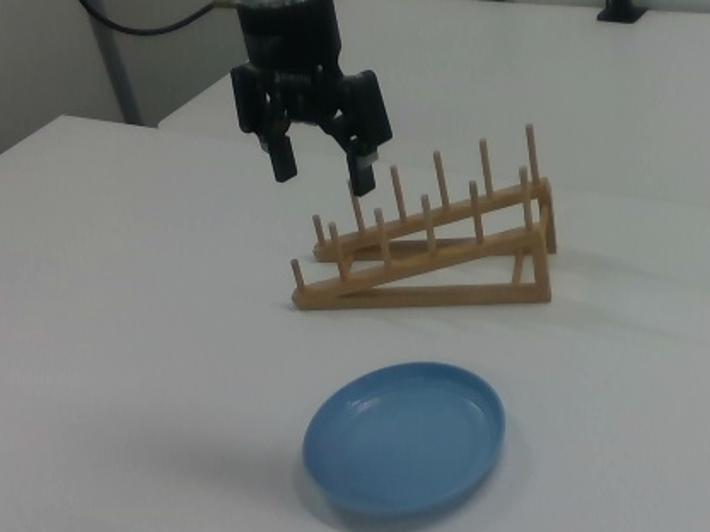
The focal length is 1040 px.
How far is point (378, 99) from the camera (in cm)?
81.9
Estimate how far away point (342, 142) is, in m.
0.832
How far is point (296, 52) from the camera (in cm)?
79.8
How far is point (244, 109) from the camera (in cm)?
88.6
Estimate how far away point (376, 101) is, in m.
0.817
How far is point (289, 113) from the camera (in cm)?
85.6
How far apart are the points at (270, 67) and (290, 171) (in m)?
0.130
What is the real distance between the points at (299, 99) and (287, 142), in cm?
8.3
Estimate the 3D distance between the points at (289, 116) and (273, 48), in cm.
7.7
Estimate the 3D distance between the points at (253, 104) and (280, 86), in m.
0.052
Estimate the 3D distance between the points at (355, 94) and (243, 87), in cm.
12.9
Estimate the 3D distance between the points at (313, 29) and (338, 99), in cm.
6.5
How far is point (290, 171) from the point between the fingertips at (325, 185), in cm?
4.4
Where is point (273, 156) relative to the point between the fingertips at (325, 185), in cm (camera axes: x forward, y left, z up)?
0.6, 4.5, 2.5
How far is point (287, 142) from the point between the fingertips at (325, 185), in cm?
5.4
